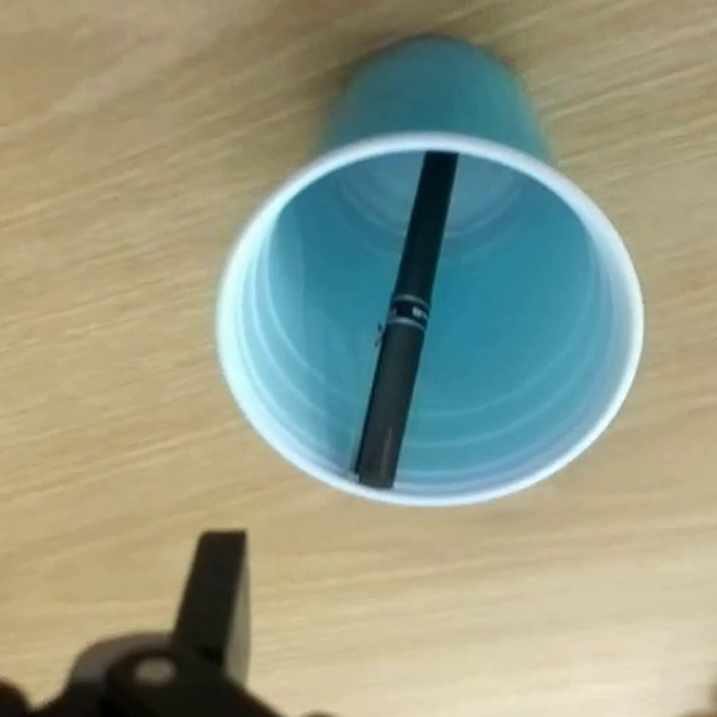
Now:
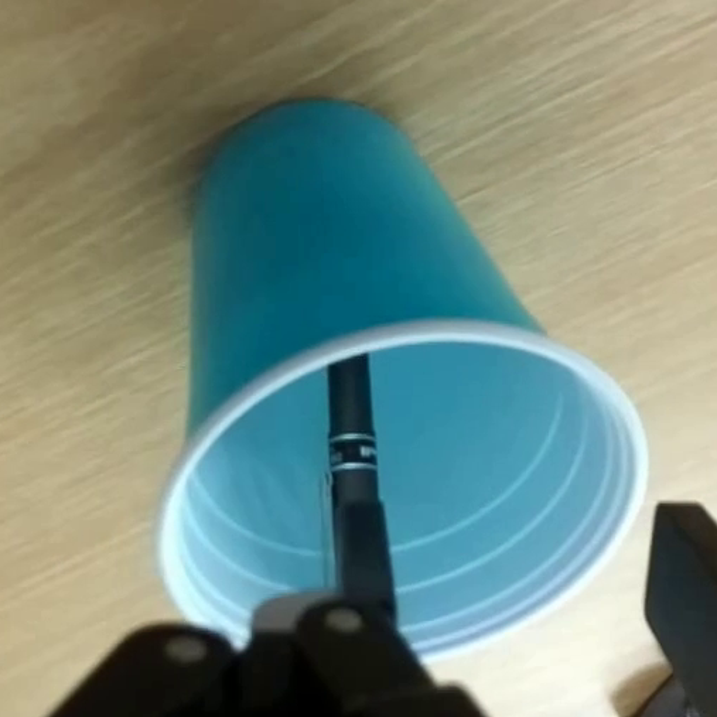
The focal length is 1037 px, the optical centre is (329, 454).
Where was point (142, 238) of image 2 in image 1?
[282, 140]
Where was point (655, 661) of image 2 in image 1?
[704, 707]
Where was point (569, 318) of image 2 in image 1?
[652, 301]
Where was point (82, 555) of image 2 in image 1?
[181, 437]
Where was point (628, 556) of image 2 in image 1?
[686, 575]
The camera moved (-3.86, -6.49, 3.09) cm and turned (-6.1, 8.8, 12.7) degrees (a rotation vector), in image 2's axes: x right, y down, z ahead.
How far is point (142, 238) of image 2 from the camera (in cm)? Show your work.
In image 1: (282, 140)
Lens distortion: small
Without the rotation = (282, 140) rotated by (6.1, -8.8, -12.7) degrees = (30, 44)
Shift in y = 44 − 238 = -194 px
Pixels from centre = 44 − 454 = -410 px
Depth = (focal length × move down − pixels from centre × move ahead) ÷ shift = (1037 × (-6.49) − (-410) × 3.09) ÷ (-194) = (-6730.13 − (-1266.9)) ÷ (-194) = -5463.23 ÷ (-194) = 28.2 cm
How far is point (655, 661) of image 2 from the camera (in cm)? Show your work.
In image 1: (704, 707)
Lens distortion: small
Without the rotation = (704, 707) rotated by (6.1, -8.8, -12.7) degrees = (560, 519)
Shift in y = 519 − 661 = -142 px
Pixels from centre = 519 − 454 = 65 px
Depth = (focal length × move down − pixels from centre × move ahead) ÷ shift = (1037 × (-6.49) − 65 × 3.09) ÷ (-142) = (-6730.13 − 200.85) ÷ (-142) = -6930.98 ÷ (-142) = 48.8 cm
